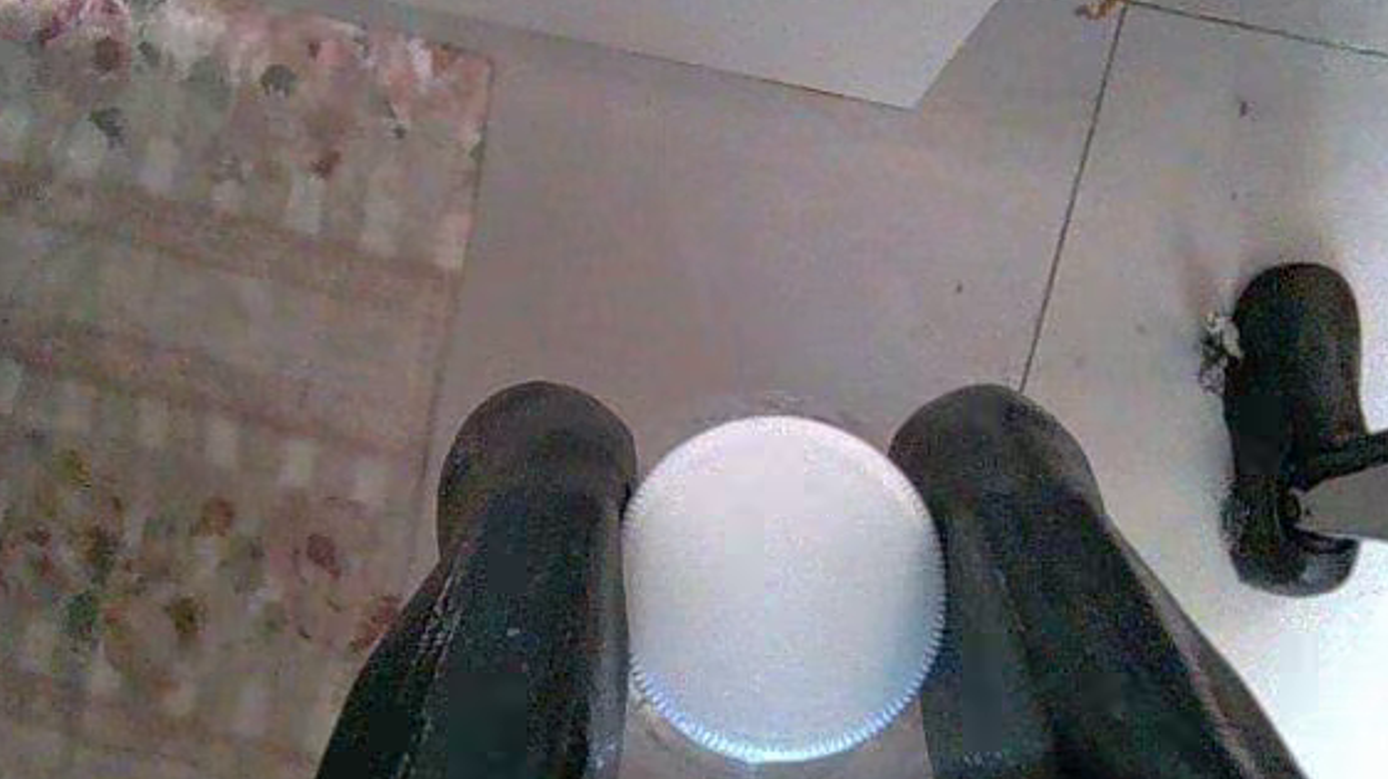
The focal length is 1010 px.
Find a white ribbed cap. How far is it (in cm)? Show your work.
Location: (780, 545)
Edge pixels: (770, 416), (799, 758)
Size in pixels = sqrt((799 - 770)**2 + (758 - 416)**2) = 343 px
Actual size ~ 2.8 cm
Distance from the camera = focal length * actual size / size in pixels = 1010 * 2.8 / 343 = 8.2 cm
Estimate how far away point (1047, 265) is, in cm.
62.8
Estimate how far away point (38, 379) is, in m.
0.677
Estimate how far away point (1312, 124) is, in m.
0.608
